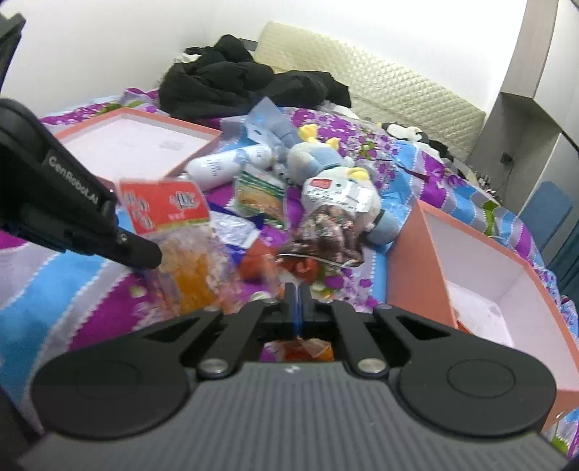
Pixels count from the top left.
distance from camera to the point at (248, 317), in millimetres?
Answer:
85 millimetres
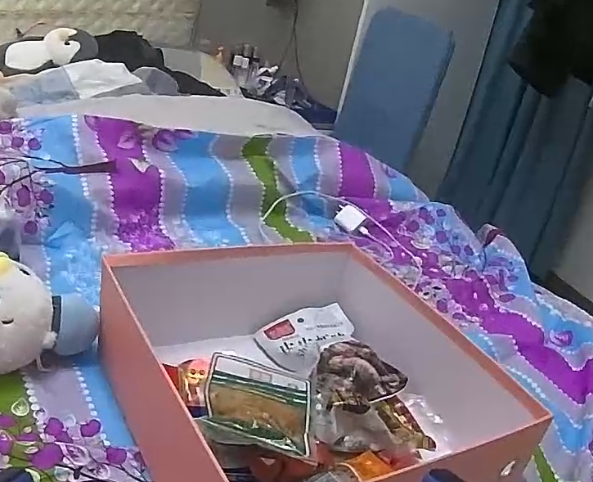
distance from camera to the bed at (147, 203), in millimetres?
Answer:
897 millimetres
